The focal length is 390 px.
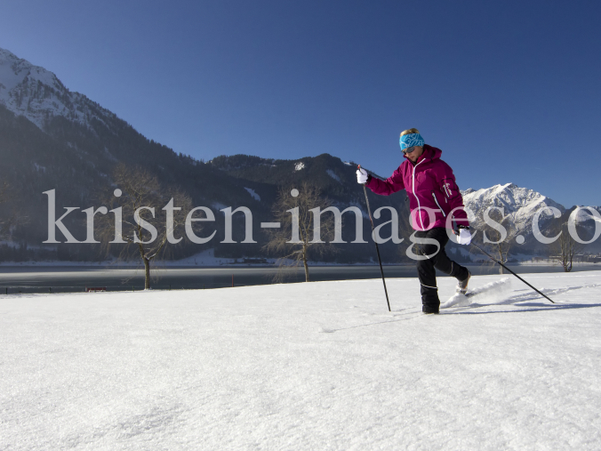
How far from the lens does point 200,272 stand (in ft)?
267

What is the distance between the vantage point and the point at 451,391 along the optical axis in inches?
50.5

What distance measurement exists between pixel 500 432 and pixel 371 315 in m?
2.29

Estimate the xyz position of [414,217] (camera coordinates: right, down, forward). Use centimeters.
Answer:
(117, -8, 380)

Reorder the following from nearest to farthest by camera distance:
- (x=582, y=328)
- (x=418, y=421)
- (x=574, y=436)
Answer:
(x=574, y=436) < (x=418, y=421) < (x=582, y=328)

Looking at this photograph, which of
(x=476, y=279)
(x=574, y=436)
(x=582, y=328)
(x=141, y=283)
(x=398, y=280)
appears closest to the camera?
(x=574, y=436)

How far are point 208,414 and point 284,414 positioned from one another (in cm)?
24

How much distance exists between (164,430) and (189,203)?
24168mm

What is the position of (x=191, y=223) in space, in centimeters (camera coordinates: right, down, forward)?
(-621, -8, 2400)

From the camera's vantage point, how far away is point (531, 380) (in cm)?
131

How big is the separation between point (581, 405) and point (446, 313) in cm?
221

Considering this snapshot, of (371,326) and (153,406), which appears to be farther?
(371,326)

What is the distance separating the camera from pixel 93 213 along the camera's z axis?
2337 cm

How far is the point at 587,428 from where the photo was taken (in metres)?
0.94

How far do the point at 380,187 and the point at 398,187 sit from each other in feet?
0.71

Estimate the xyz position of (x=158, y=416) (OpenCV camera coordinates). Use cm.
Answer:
(-44, 61, 132)

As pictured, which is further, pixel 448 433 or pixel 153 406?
pixel 153 406

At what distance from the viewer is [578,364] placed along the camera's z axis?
56.0 inches

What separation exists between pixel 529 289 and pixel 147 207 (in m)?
21.0

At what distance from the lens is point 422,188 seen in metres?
3.73

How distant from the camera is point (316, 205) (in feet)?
89.0

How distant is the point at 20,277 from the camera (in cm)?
7378

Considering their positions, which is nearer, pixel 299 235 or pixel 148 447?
pixel 148 447
